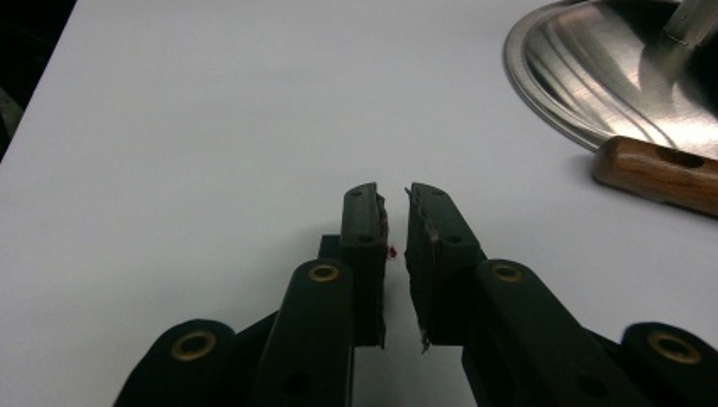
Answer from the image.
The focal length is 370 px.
Of point (46, 143) and the wooden handle at (654, 175), the more remote from the camera is point (46, 143).
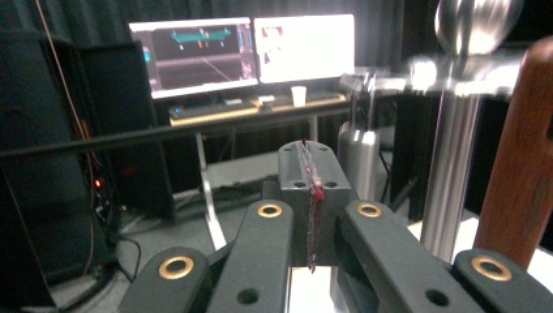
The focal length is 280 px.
Of point (168, 183) and the wooden-handled utensil at (522, 163), the more remote from the camera is point (168, 183).
